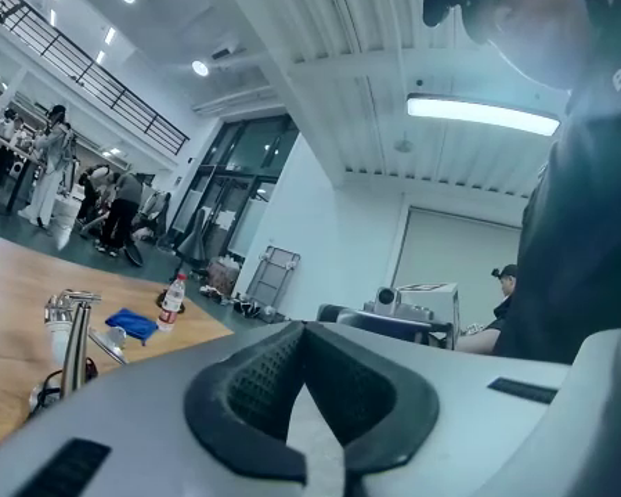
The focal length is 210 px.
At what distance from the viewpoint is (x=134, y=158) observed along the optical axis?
4766 mm

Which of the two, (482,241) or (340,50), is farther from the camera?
(482,241)

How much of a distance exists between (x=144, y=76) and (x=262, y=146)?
3944 millimetres

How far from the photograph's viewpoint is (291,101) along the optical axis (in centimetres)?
176.2

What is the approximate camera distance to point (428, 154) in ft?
7.155

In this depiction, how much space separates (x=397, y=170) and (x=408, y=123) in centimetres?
96.3

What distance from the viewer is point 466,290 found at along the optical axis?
2.446 m

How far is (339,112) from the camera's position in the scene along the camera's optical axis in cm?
200.0

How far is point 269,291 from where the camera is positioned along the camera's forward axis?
3210mm

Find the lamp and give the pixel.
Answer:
(71, 338)

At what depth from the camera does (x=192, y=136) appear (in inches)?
216.05

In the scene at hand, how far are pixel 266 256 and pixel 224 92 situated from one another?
5078 mm

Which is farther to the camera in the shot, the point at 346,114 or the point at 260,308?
the point at 260,308

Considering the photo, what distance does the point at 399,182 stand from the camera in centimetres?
288.8

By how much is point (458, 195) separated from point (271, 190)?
3419mm

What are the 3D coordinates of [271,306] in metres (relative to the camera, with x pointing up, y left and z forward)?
(-0.889, 0.580, 3.117)

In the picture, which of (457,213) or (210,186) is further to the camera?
(210,186)

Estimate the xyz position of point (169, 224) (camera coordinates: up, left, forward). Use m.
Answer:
(0.570, 3.896, 5.062)
